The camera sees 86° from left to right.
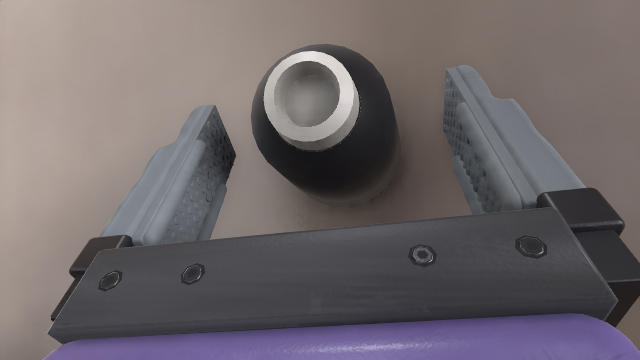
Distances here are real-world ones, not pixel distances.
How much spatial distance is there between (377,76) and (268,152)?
4.3 cm

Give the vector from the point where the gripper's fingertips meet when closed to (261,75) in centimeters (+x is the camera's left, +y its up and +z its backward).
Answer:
(4.2, 3.9, -7.1)

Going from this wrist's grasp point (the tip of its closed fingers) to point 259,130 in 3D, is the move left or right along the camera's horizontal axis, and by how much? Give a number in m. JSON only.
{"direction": "left", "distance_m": 0.024}

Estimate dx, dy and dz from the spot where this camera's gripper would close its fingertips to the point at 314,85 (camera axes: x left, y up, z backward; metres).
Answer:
(0.006, 0.000, 0.050)

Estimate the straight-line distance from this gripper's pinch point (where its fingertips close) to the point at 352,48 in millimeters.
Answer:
84

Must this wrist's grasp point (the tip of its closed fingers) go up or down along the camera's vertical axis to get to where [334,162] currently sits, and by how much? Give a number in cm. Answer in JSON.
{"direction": "down", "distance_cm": 2.2}

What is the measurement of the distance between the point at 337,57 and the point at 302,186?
0.05 meters

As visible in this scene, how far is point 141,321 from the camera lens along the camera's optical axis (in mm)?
61

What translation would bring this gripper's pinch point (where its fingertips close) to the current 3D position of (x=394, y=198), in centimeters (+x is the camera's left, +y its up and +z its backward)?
(-4.0, -3.9, -5.4)

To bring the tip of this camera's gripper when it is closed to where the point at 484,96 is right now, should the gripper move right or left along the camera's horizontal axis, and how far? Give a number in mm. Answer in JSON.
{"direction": "right", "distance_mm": 49}

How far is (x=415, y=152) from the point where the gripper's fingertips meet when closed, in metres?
0.08

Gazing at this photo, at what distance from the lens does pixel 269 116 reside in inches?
3.76

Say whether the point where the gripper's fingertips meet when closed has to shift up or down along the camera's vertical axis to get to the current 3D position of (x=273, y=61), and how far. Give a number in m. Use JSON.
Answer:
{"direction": "up", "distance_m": 0.048}

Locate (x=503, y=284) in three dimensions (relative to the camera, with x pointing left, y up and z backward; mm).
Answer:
(-29, -16, -54)

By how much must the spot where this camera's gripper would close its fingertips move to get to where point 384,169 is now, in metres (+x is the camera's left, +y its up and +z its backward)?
(-0.022, -0.024, 0.008)

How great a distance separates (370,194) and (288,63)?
0.09 meters

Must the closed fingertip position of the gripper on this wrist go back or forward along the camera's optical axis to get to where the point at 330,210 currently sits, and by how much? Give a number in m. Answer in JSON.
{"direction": "forward", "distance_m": 0.060}

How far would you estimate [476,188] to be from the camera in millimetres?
112

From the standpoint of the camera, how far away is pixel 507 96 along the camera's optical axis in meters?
0.20

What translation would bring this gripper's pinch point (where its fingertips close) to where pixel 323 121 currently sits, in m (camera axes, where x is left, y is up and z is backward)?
(0.003, -0.011, 0.051)
